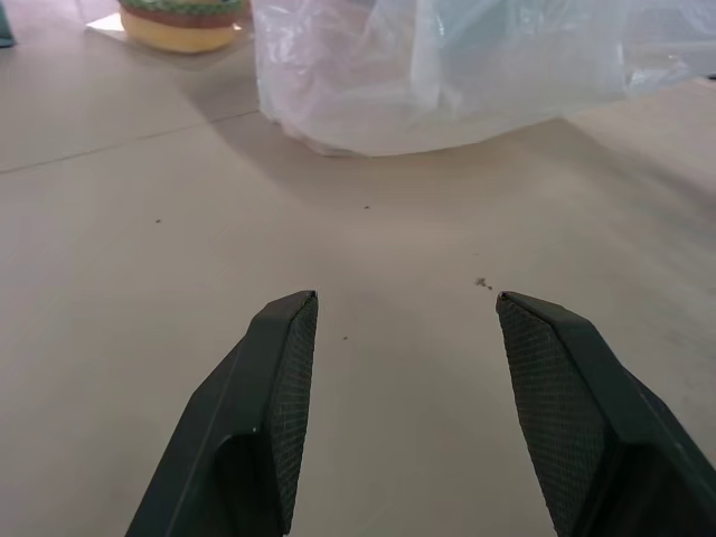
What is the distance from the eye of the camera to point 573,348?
7.0cm

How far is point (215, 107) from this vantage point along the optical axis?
29.4cm

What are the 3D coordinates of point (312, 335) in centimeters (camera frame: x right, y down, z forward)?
(-1.0, 1.4, 9.8)

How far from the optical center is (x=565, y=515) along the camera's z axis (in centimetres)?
6.9

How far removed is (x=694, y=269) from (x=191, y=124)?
33.4 cm

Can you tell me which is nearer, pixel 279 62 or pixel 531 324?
pixel 531 324

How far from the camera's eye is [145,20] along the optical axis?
0.32 metres

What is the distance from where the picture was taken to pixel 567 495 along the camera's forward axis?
0.223 feet

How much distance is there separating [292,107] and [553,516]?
0.774ft

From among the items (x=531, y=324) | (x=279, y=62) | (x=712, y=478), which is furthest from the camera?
(x=279, y=62)

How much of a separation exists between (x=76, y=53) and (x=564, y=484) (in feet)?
1.27

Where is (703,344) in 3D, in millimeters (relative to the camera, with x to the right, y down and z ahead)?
(186, 39, 235)

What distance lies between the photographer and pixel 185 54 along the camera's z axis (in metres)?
0.34

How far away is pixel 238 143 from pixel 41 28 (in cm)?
20.2

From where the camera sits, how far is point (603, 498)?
0.06m

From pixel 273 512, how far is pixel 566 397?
0.05m

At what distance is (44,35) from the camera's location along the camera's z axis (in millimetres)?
319

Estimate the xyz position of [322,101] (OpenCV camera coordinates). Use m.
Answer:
(-0.020, -0.096, 0.246)

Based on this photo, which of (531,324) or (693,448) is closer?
(693,448)

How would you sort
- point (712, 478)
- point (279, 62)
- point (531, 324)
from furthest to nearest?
point (279, 62), point (531, 324), point (712, 478)

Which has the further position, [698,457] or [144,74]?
[144,74]

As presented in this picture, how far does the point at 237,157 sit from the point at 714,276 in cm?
30.9

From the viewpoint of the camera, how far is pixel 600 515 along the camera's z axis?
0.06 m
